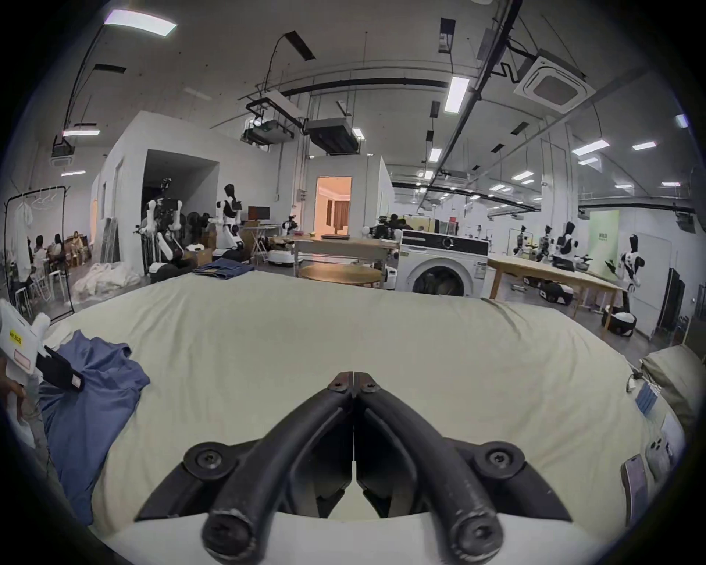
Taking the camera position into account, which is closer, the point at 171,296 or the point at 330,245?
the point at 171,296

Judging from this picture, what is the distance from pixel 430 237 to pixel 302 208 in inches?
228.91

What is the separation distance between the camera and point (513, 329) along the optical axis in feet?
1.795

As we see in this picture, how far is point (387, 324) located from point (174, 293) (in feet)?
2.587

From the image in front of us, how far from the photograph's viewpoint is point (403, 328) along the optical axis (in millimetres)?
561

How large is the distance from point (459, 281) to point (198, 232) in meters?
4.594

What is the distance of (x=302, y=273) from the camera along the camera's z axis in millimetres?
1714

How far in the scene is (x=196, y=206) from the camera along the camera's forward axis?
409.3 centimetres

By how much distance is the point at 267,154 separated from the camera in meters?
5.121

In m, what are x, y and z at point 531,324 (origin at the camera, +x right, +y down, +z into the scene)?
(0.655, 0.154, 0.575)

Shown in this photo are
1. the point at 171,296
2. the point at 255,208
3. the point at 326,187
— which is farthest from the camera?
the point at 326,187

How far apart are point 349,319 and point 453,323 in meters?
0.326

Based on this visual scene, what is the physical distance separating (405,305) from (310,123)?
5572 mm

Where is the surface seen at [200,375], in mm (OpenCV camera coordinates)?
(-279, 170, 292)

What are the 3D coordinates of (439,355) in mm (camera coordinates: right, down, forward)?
(197, 165, 431)

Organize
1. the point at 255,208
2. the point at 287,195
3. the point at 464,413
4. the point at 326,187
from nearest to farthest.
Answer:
the point at 464,413 → the point at 255,208 → the point at 287,195 → the point at 326,187

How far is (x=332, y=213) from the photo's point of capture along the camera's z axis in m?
6.769

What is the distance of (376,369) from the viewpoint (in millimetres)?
380

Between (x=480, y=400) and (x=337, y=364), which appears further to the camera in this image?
(x=337, y=364)

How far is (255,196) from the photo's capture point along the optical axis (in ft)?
16.593

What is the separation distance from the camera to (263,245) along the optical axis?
13.870 feet

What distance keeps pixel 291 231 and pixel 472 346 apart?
3722 millimetres

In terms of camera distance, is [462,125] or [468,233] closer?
[462,125]
